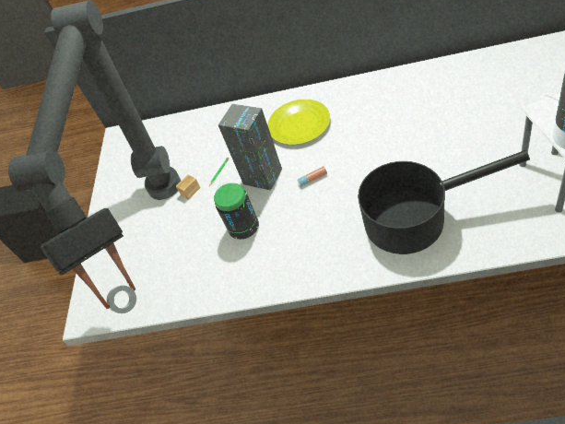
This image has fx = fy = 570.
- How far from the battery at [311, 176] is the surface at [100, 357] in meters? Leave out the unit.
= 1.31
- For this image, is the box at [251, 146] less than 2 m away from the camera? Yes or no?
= yes
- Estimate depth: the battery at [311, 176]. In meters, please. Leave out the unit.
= 1.31
